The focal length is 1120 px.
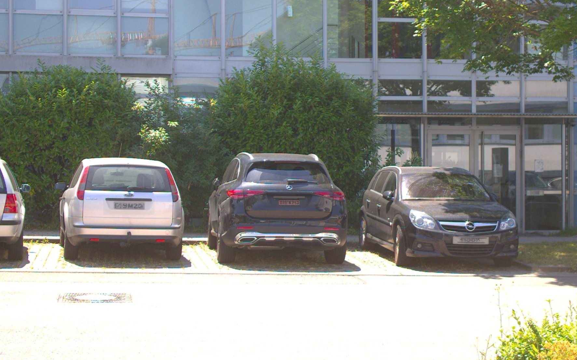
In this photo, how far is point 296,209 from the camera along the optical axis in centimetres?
1567

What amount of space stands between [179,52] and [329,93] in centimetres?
506

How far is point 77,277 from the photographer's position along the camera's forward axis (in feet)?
46.8

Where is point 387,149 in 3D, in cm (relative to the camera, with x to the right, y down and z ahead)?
(234, -71, 2636)

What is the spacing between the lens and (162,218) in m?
15.8

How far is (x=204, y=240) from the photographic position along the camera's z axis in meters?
19.7

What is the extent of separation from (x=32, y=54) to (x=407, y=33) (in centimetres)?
1104

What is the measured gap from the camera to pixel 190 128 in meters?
21.5

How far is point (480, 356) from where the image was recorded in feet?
30.9

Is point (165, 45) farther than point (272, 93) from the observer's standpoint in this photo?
Yes

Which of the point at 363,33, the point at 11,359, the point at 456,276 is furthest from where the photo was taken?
the point at 363,33

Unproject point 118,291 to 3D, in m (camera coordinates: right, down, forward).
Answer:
(-1.97, 1.29, 12.95)

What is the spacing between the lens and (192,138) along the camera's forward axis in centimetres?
2166

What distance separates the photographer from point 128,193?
15.7 m

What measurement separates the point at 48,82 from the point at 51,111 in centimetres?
82

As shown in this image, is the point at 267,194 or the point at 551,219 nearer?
the point at 267,194

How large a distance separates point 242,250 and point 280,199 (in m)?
1.32

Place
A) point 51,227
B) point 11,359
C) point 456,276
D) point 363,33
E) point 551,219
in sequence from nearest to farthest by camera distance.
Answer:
1. point 11,359
2. point 456,276
3. point 51,227
4. point 551,219
5. point 363,33

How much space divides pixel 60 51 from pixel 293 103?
643 cm

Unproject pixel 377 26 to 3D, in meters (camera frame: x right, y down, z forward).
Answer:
(2.48, -4.26, 31.13)

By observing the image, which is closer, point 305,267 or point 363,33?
point 305,267

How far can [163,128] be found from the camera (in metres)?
22.4

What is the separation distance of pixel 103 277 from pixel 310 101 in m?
8.60
